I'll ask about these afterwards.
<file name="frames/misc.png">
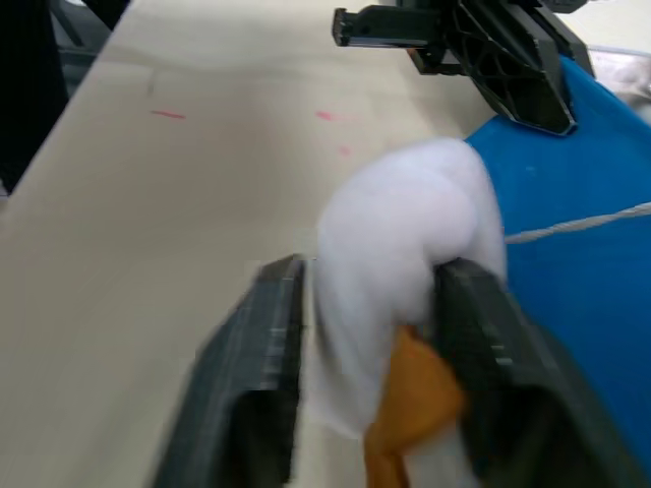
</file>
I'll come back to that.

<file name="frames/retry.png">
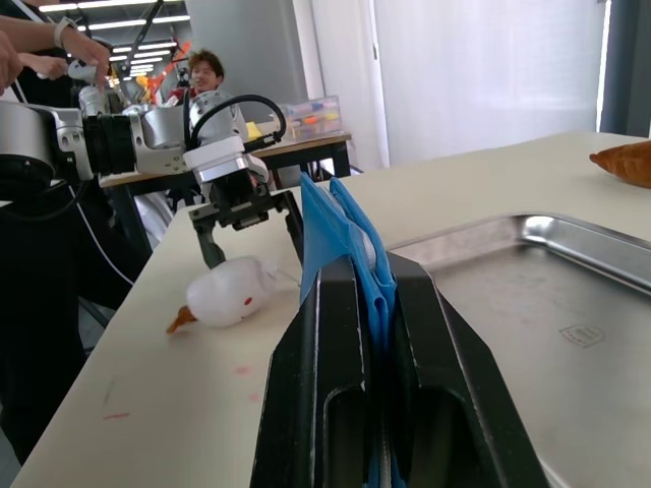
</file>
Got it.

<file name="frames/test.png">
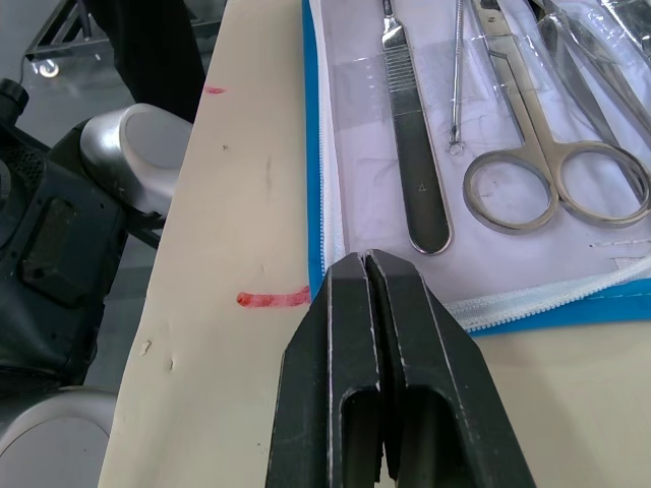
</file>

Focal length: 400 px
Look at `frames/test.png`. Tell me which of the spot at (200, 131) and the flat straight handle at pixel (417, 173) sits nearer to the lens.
the flat straight handle at pixel (417, 173)
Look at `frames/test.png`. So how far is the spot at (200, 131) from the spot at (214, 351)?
8.3 centimetres
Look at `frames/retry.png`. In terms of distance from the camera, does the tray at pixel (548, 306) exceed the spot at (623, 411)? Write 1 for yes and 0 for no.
1
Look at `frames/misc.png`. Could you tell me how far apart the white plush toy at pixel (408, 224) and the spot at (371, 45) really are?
11.5 centimetres
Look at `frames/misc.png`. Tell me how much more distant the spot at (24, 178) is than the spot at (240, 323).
9.7 centimetres
